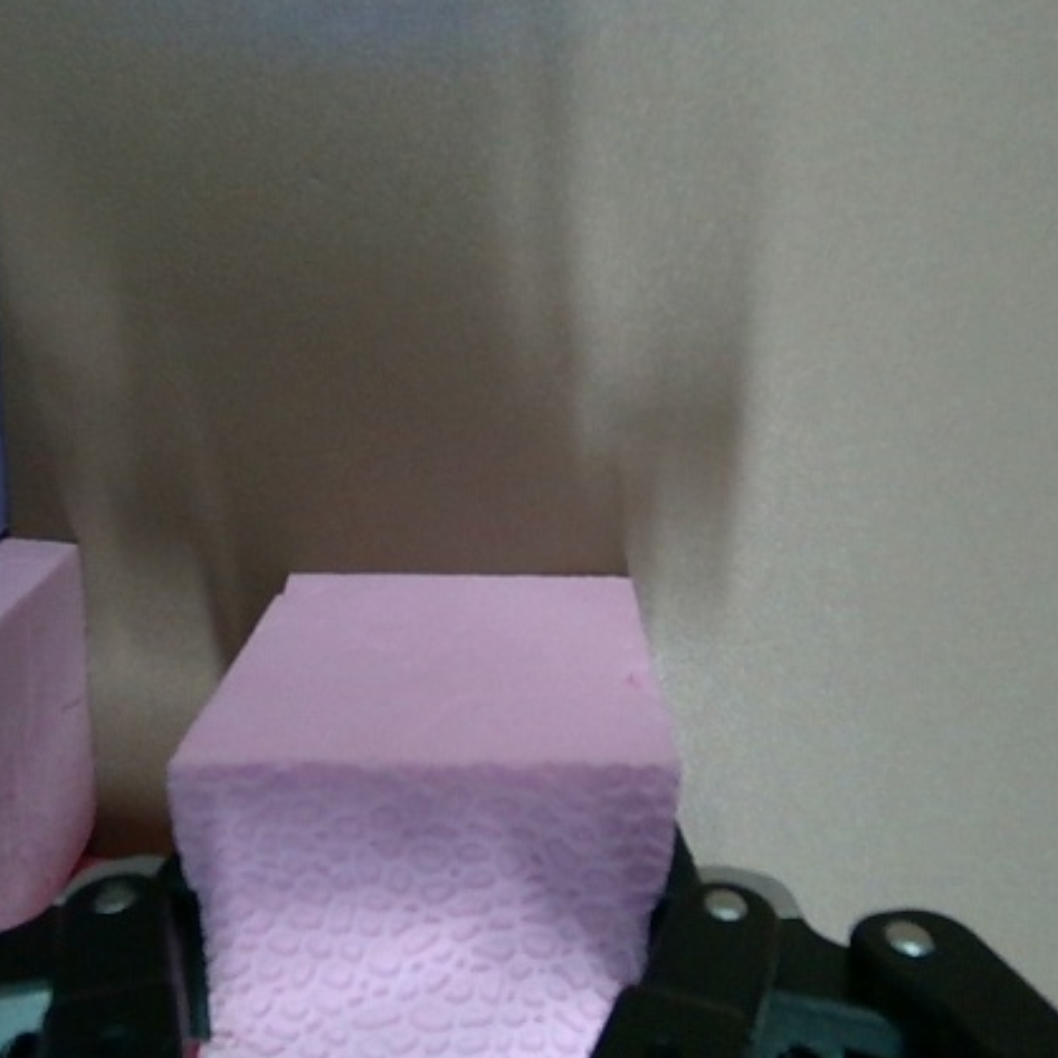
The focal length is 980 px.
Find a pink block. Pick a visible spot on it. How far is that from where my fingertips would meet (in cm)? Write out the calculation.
Where the fingertips would meet: pixel (447, 844), depth: about 16.4 cm
Pink block: pixel (426, 780), depth: about 11.2 cm
Forward = object depth - fingertip depth = 11.2 - 16.4 = -5.2 cm
Right of the fingertips: about 0.1 cm
Down from the fingertips: about -2.7 cm
Distance = sqrt(forward^2 + right^2 + down^2) = sqrt((-5.2)^2 + 0.1^2 + (-2.7)^2) = 5.9 cm
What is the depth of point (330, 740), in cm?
11.6
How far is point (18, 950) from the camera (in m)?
0.111
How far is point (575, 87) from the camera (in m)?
0.147
